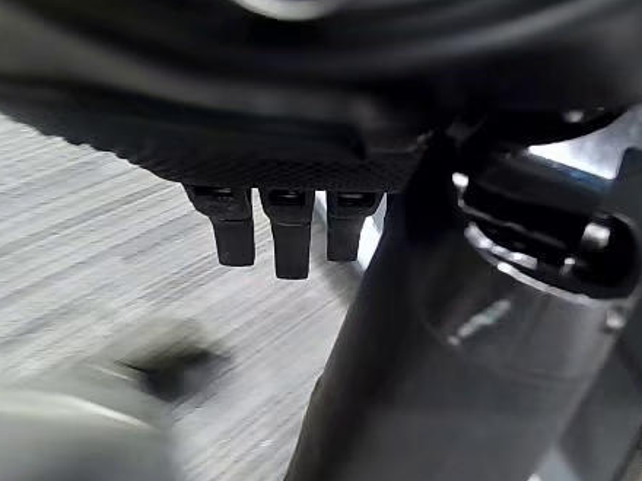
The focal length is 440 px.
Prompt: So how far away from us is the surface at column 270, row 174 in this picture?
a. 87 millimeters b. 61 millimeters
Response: a. 87 millimeters

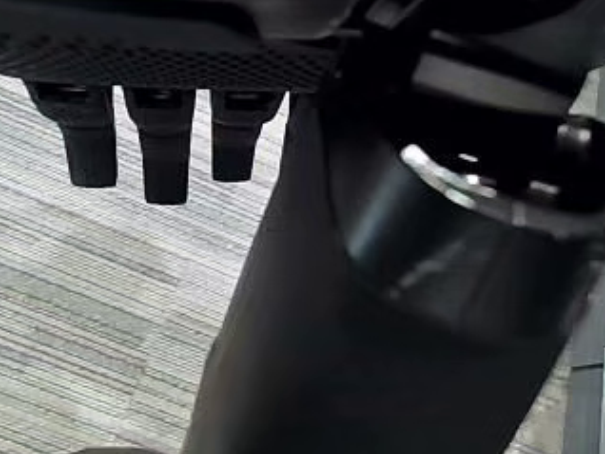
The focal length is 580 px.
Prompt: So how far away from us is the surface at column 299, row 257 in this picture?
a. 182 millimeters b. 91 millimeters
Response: b. 91 millimeters

